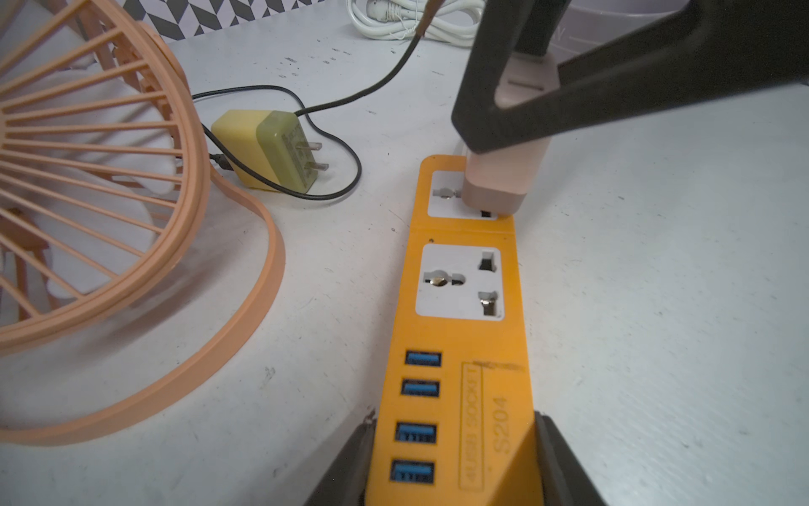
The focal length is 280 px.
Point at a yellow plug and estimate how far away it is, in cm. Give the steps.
Pixel: (262, 135)
Opposite edges: (250, 168), (296, 116)
Apparent size = √((296 - 250)² + (168 - 116)²) = 69 px
Real size ≈ 4.4 cm
Depth = focal length · real size / apparent size = 280 · 4.4 / 69 = 17.9 cm
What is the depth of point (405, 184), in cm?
20.1
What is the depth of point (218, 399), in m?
0.12
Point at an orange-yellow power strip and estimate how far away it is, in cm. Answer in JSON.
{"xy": [456, 436], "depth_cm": 8.8}
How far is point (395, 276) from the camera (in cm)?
15.7
